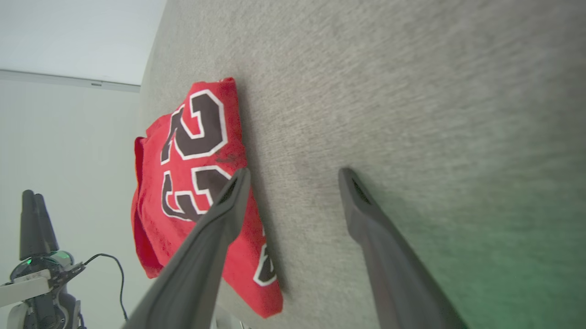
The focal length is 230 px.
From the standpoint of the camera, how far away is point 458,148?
0.223ft

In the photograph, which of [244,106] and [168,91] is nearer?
[244,106]

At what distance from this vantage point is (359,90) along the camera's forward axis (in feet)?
0.29

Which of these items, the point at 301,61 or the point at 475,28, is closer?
the point at 475,28

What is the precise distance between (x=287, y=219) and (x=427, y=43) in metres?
0.10

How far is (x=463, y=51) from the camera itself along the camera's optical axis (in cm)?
6.5

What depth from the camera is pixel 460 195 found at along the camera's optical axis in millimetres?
68

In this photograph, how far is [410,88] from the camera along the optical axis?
76 mm

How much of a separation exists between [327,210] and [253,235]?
0.05 m

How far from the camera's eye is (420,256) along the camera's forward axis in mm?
78

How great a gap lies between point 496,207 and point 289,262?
104 mm

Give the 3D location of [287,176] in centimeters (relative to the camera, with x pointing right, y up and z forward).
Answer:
(-0.3, -0.8, 12.4)

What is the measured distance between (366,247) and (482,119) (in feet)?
0.17

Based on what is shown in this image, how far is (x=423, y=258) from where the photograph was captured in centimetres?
7.8

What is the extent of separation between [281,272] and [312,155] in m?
0.08

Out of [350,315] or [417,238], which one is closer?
[417,238]

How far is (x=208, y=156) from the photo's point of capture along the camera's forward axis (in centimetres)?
13.0

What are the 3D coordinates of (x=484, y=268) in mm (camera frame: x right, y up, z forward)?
(59, -33, 66)

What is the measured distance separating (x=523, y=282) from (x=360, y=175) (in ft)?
0.19

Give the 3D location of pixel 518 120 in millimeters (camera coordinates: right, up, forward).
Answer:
(61, 11, 58)

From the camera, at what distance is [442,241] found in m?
0.07

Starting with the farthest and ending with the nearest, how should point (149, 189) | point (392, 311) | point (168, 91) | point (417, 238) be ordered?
1. point (168, 91)
2. point (149, 189)
3. point (417, 238)
4. point (392, 311)

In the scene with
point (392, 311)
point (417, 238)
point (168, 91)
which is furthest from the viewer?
point (168, 91)
